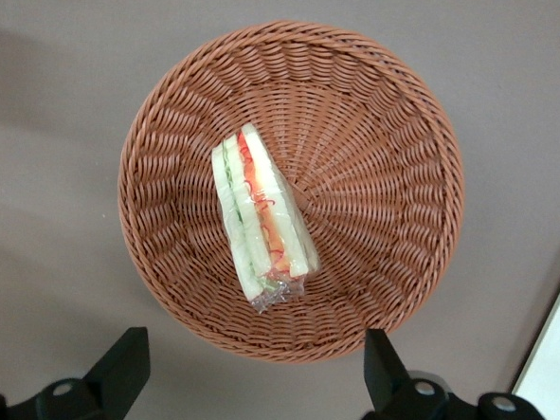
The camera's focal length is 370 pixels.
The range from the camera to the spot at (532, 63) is 13 inches.
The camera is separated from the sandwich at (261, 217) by 10 inches.
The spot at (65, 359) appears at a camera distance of 16 inches.
